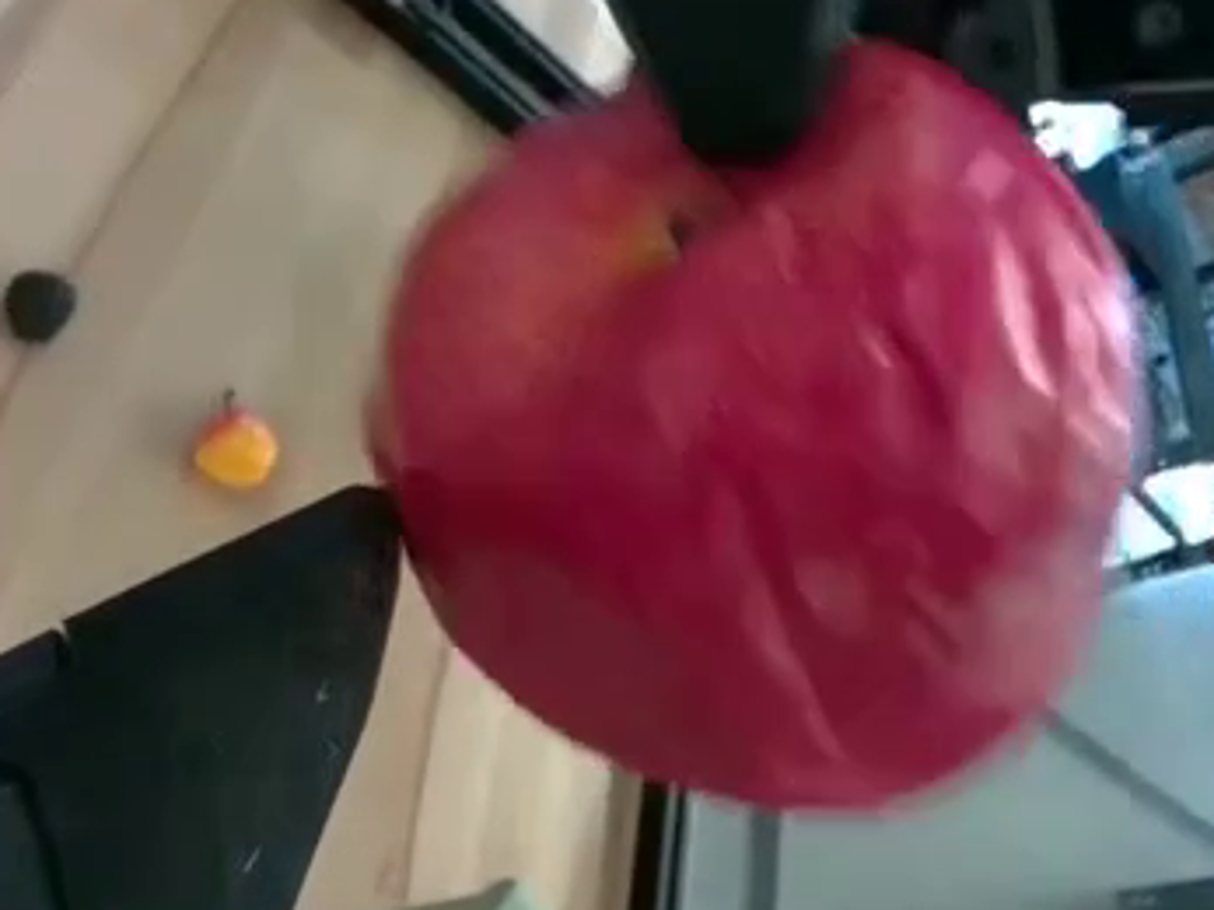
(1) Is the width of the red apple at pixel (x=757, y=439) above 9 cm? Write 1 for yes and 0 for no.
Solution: 0
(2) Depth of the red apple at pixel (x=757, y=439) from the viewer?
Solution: Roughly 89 mm from the viewpoint.
